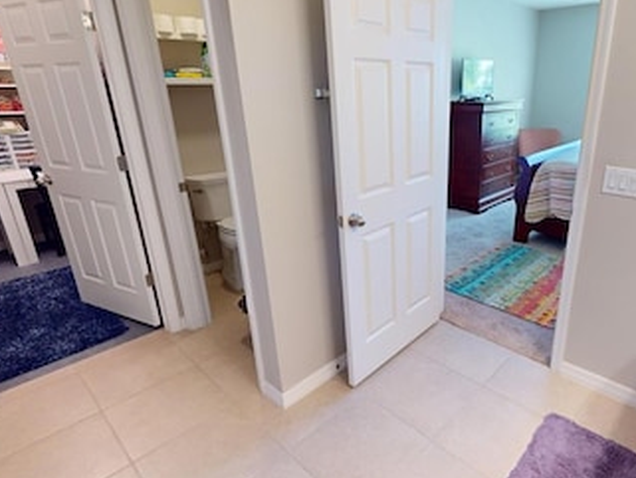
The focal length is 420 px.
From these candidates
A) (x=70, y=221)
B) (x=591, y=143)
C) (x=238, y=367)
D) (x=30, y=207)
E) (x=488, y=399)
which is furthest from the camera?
(x=30, y=207)

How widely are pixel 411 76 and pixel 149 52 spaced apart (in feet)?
4.16

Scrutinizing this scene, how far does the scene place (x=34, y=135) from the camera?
2.75 metres

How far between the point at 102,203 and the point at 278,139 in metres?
1.35

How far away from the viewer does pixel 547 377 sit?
6.23 ft

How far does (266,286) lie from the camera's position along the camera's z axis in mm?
1821

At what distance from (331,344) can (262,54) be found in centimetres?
134

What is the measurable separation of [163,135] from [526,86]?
543 centimetres

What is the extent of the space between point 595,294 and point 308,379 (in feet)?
4.59

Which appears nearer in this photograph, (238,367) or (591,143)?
(591,143)

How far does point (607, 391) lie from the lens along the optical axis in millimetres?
1733

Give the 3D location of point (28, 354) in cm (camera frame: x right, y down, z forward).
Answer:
(-144, 60, 268)

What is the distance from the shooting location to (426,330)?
7.83 feet

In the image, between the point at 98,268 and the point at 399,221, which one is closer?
the point at 399,221

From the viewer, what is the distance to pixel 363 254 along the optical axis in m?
1.87

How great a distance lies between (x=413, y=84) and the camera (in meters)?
1.83

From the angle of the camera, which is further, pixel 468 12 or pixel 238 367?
pixel 468 12

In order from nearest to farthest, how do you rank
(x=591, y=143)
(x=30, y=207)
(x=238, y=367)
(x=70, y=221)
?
1. (x=591, y=143)
2. (x=238, y=367)
3. (x=70, y=221)
4. (x=30, y=207)

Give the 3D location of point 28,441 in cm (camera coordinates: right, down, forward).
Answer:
(-110, 82, 207)

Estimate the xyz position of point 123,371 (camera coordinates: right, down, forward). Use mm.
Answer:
(-900, 660, 2423)

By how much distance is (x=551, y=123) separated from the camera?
5.70 meters

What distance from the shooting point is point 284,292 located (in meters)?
1.87

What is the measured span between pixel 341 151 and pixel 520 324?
1582 mm
